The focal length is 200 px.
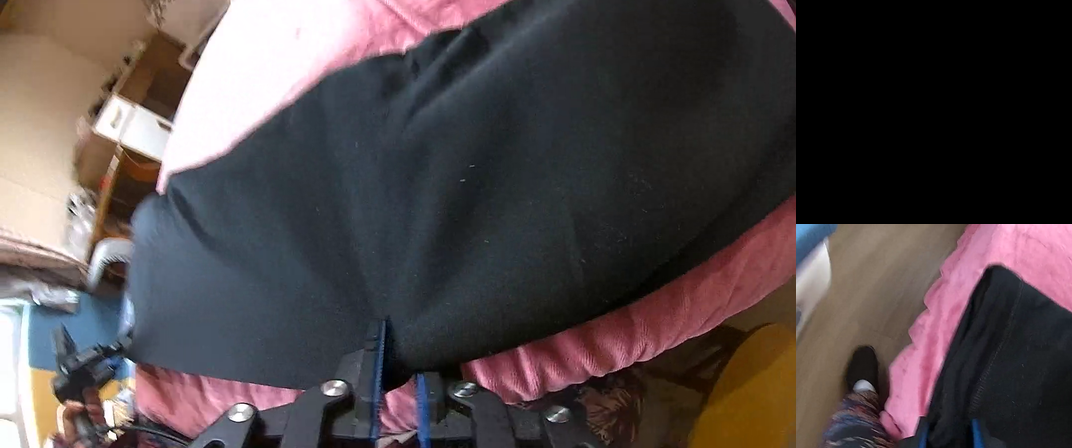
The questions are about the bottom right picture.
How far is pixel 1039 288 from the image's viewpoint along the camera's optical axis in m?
0.233

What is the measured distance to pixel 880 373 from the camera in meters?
0.569

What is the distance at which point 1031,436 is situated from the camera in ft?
0.417

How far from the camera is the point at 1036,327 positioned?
161mm

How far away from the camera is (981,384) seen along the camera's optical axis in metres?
0.133

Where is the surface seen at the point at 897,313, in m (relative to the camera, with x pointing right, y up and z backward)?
(-0.126, 0.078, -0.661)

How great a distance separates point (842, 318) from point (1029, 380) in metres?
0.604

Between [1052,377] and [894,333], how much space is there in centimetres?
53.8

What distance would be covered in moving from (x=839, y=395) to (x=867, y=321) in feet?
0.816

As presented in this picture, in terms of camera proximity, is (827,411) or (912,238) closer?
(827,411)

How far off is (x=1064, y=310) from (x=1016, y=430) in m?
0.136

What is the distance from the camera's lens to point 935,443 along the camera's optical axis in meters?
0.104

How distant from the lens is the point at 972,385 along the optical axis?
132mm

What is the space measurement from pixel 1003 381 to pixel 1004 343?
31 millimetres

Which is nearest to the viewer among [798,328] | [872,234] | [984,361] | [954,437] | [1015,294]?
[954,437]

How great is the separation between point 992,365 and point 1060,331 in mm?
86

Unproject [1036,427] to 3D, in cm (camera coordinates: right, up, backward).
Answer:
(8.3, -7.2, -13.0)

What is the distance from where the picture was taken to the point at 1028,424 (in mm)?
130

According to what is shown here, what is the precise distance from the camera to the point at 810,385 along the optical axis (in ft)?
1.610

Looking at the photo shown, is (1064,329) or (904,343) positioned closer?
(1064,329)

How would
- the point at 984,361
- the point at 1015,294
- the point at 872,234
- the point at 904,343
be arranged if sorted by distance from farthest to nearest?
the point at 872,234 → the point at 904,343 → the point at 1015,294 → the point at 984,361

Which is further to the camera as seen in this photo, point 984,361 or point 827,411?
point 827,411

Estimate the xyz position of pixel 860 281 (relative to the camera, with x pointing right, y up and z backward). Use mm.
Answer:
(-269, 206, -672)
